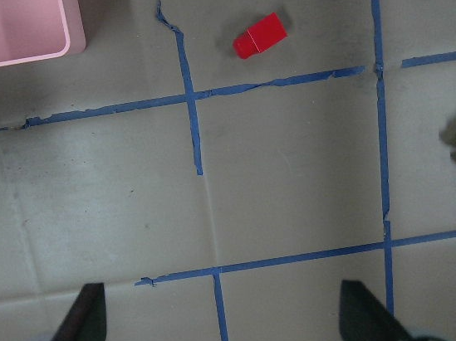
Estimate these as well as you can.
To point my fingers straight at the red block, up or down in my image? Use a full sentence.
Judging by the wrist camera, the tool tip reaches alignment with the red block by moving up.

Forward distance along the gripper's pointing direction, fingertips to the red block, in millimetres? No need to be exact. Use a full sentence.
The along-axis distance from the fingertips to the red block works out to 297 mm.

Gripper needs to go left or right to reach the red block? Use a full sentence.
To grasp the red block, the jaws have to slide right.

